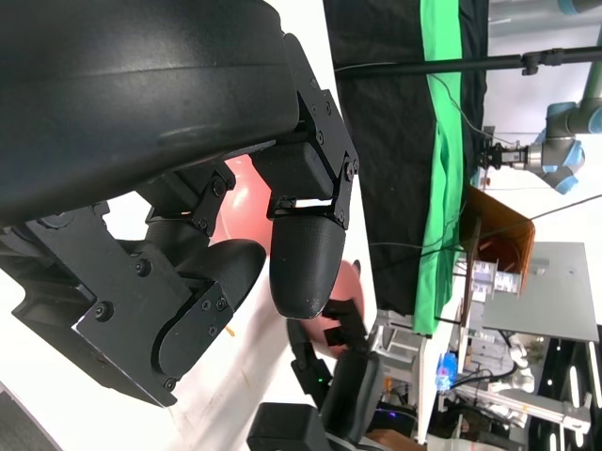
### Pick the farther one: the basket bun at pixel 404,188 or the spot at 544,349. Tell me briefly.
There isn't a basket bun in this view.

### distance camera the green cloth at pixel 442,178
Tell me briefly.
Close to 87.0 centimetres.

